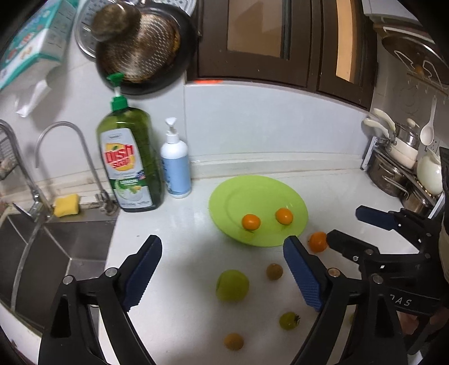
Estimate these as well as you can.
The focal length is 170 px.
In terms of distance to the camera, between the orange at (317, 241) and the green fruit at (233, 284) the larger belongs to the orange.
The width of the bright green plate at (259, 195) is 21.7 centimetres.
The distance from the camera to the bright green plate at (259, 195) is 41.4 centimetres.
